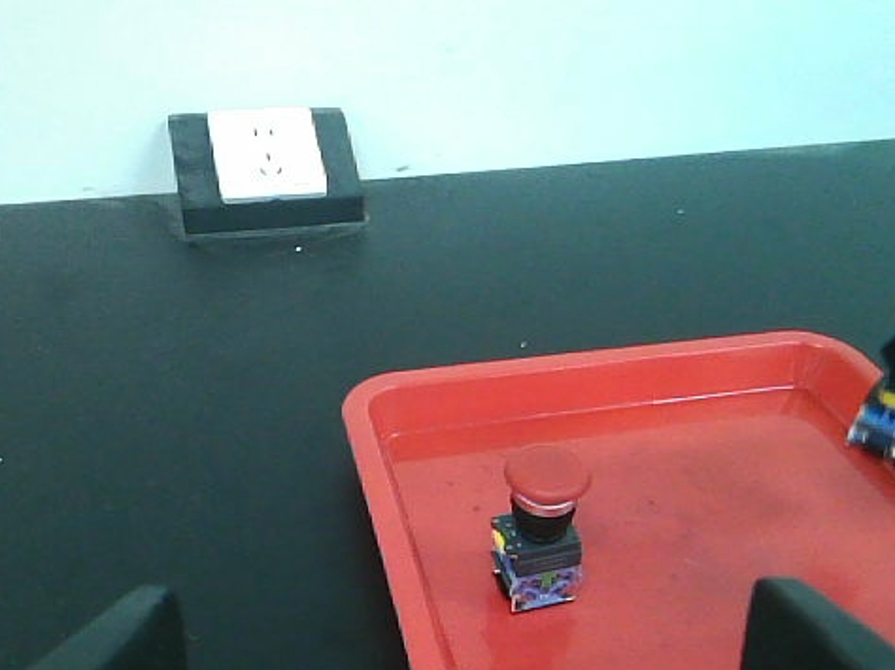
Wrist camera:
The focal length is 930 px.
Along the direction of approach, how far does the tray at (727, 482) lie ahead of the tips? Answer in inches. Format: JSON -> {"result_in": 14.6}
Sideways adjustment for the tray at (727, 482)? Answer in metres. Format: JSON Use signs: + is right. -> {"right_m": 0.150}
